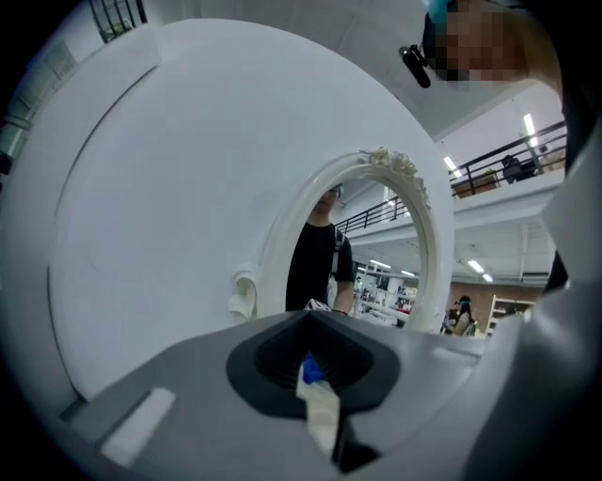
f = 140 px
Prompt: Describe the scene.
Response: A fisheye view looks past a grey and black gripper toward a pale wall panel and a framed mirror, which reflects a person. Behind them is a large indoor space with an upper level, black railings and bright ceiling lights. Another person is partly visible at the upper right, with their face pixelated.

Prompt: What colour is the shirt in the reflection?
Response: The shirt in the reflection is black.

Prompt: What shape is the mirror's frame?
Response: The mirror's frame is rounded, like an oval or arch.

Prompt: What's the distance from my viewpoint to pixel (x=385, y=176), in centimeters?
Response: 35.5

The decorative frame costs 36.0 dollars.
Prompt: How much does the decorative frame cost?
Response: The decorative frame costs 36.0 dollars.

